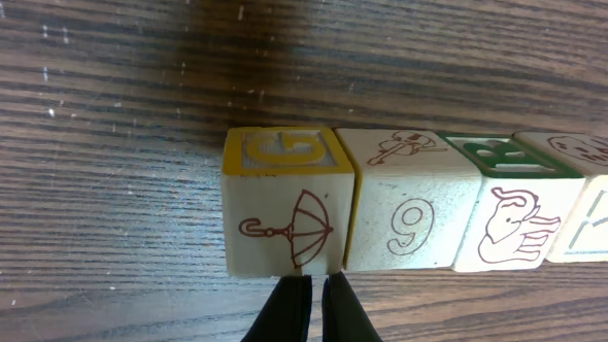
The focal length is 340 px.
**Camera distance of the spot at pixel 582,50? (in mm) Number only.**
99

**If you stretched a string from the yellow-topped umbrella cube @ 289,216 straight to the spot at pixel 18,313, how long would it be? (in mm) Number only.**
114

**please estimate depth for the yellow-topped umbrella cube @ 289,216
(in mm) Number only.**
77

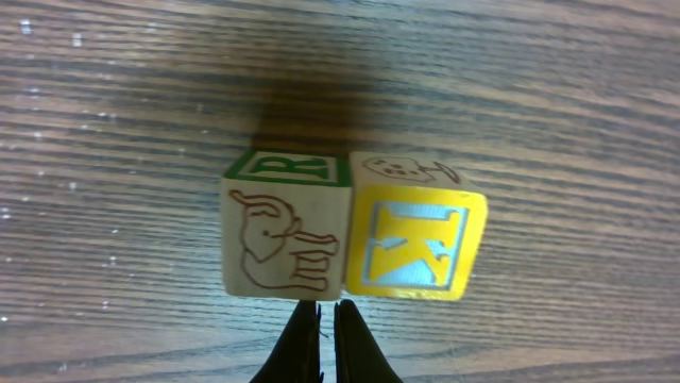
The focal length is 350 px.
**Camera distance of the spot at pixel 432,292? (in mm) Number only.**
85

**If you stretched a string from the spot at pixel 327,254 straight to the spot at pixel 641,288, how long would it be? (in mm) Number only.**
122

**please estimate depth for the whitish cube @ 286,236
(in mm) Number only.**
79

